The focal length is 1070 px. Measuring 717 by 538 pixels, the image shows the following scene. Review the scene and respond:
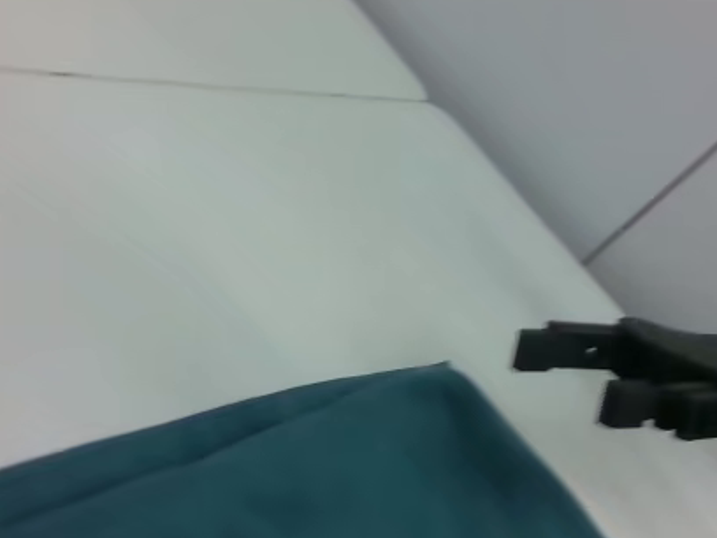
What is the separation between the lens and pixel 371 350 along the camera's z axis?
0.612 m

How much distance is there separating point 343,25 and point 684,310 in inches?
15.16

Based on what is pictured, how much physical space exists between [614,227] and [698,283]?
0.277ft

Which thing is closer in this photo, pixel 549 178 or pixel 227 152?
pixel 227 152

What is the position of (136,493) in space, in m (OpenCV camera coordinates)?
(-0.086, 0.087, 0.407)

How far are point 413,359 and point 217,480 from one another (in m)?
0.218

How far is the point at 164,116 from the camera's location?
0.640m

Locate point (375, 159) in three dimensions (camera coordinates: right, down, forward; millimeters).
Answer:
(12, -82, 806)

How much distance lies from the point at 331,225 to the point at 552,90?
0.369 m

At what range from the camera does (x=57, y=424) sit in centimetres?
41.2

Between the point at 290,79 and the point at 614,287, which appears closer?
the point at 290,79

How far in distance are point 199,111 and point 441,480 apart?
0.931 feet

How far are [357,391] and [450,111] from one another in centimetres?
52.3

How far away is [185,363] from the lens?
492mm

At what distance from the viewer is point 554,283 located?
0.870 meters

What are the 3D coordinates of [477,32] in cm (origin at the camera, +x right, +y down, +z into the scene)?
(10.7, -21.6, 100.6)

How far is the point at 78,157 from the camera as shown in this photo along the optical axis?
0.552 meters

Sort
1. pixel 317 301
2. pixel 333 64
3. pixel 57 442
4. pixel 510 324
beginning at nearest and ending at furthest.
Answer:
pixel 57 442 → pixel 317 301 → pixel 510 324 → pixel 333 64

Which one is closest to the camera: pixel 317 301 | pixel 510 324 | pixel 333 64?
pixel 317 301

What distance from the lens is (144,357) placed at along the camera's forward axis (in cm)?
47.6

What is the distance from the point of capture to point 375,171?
0.790m

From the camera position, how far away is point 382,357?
614 mm
